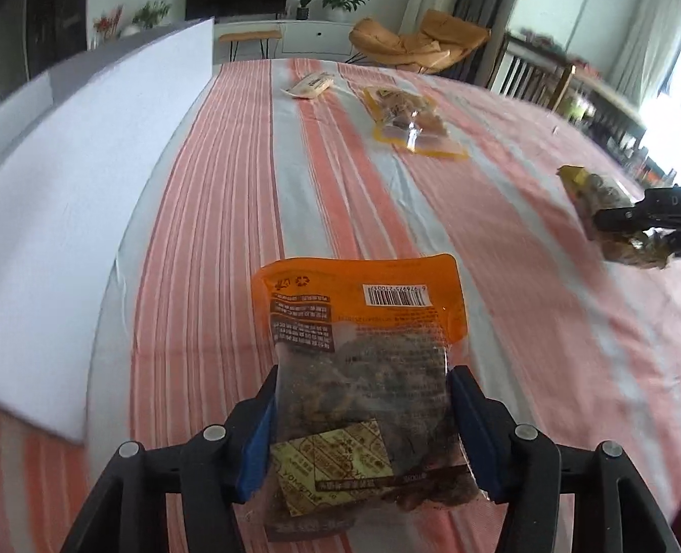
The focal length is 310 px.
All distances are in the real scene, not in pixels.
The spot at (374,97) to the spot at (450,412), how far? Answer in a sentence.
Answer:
Measured in 3D, the distance from the spot at (374,97) to the spot at (450,412) is 31.8 centimetres.
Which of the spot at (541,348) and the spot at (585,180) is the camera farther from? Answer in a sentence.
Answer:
Between the spot at (585,180) and the spot at (541,348), the one that lies farther from the camera is the spot at (585,180).
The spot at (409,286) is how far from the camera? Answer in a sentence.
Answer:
From the lens, the spot at (409,286) is about 12.2 centimetres away.
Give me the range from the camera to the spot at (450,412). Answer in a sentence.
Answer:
The spot at (450,412) has a depth from the camera of 9.3 centimetres.
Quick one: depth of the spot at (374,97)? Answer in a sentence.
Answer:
The distance from the camera to the spot at (374,97) comes out to 29.8 centimetres.
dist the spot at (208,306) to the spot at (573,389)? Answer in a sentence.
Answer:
Going straight from the spot at (208,306) to the spot at (573,389) covers 19.2 centimetres.
